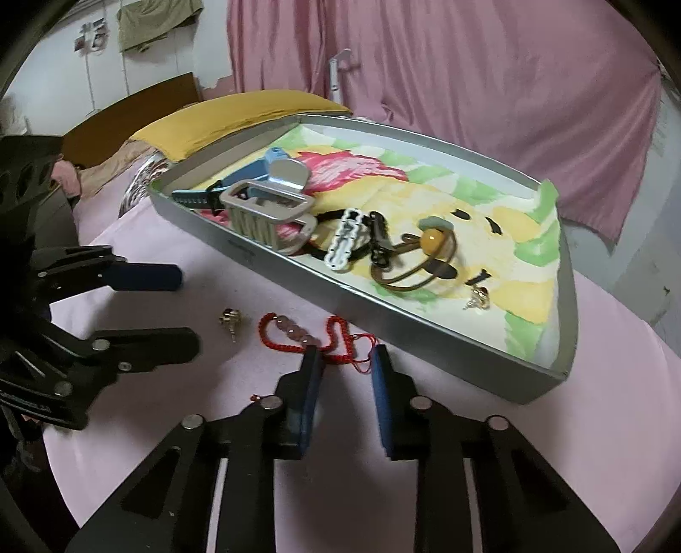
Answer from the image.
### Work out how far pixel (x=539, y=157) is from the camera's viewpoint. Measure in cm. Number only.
77.3

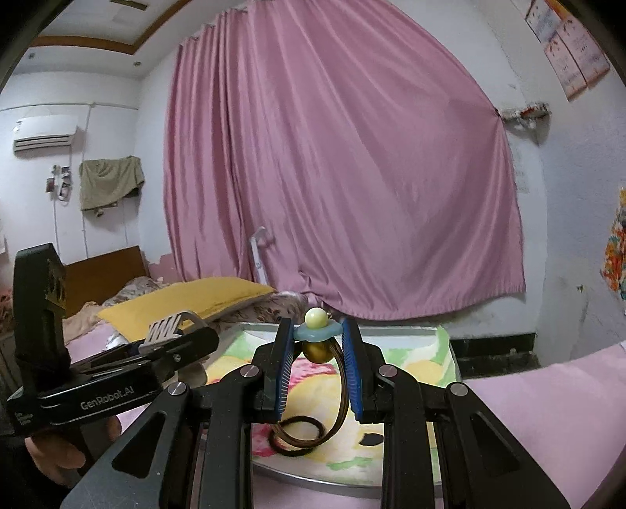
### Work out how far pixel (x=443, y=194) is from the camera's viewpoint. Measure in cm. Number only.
102.6

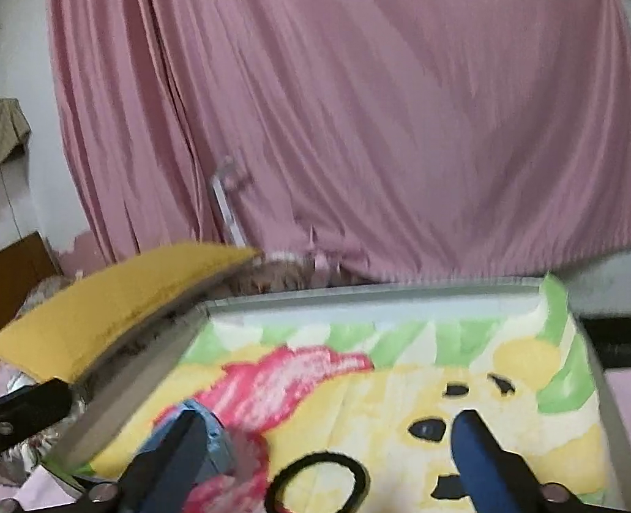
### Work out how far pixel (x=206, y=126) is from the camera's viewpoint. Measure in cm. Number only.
141.7

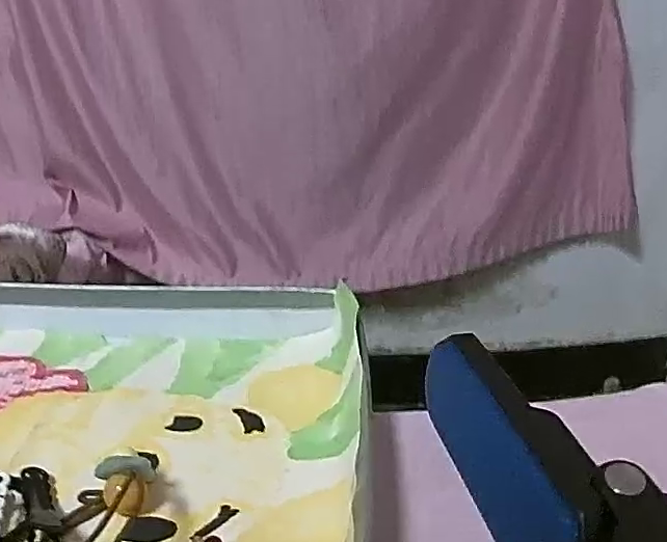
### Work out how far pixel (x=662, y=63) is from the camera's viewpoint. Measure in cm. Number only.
121.9

